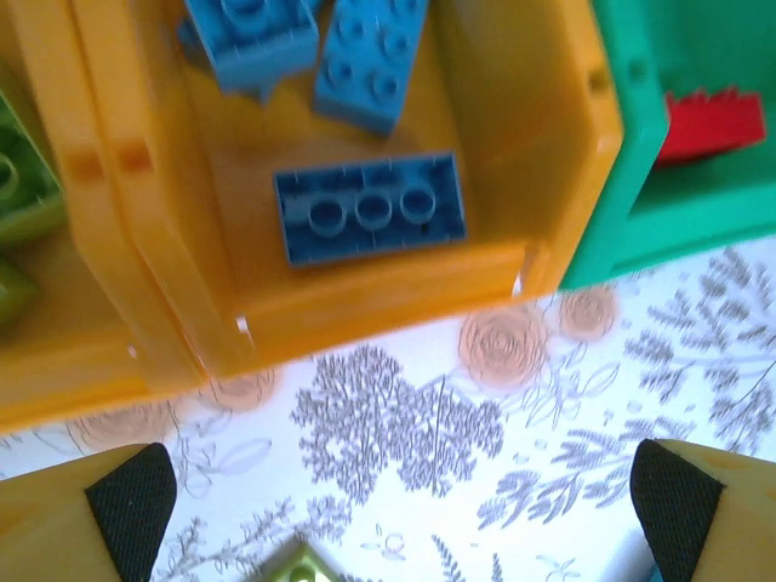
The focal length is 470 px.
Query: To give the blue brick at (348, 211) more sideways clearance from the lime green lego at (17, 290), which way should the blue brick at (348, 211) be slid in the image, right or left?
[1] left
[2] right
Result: 2
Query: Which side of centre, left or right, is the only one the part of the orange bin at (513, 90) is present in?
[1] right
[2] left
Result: 1
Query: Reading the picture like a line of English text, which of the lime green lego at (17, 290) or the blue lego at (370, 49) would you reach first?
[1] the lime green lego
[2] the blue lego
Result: 1
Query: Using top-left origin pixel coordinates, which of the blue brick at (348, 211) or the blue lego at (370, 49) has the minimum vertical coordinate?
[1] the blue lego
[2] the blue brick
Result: 1
